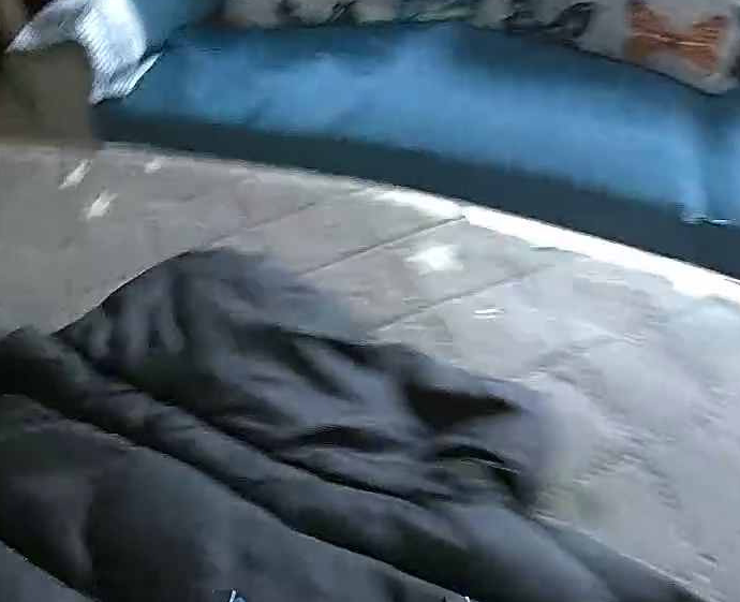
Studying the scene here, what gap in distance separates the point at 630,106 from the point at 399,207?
3.533ft

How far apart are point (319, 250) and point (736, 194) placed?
3.306ft

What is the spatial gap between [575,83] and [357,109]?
0.479 meters

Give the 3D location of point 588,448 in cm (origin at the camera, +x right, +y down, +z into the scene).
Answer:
(9.3, 5.9, 26.4)

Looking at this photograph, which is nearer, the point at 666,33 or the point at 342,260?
the point at 342,260

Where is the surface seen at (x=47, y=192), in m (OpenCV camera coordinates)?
(-0.230, -0.088, 0.437)

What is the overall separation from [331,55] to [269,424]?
132.6cm

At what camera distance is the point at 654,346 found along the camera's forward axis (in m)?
0.301

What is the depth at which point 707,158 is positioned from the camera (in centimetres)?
114.5

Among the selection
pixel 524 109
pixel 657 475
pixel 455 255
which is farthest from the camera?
pixel 524 109

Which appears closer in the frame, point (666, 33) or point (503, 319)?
point (503, 319)

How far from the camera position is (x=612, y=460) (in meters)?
0.259

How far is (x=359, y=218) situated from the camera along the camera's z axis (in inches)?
15.09

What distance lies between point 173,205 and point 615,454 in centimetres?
29.6

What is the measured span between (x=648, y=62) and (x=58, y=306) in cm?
151.4

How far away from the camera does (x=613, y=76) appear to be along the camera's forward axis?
4.435ft

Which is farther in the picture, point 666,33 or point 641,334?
point 666,33

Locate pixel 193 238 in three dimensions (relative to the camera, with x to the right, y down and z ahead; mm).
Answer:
(-102, -39, 378)

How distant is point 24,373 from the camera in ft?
0.833

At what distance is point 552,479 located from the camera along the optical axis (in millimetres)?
255

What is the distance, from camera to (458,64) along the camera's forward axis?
53.78 inches

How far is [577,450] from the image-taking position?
26.4 centimetres

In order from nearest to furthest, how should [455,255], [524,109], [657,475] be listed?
[657,475]
[455,255]
[524,109]
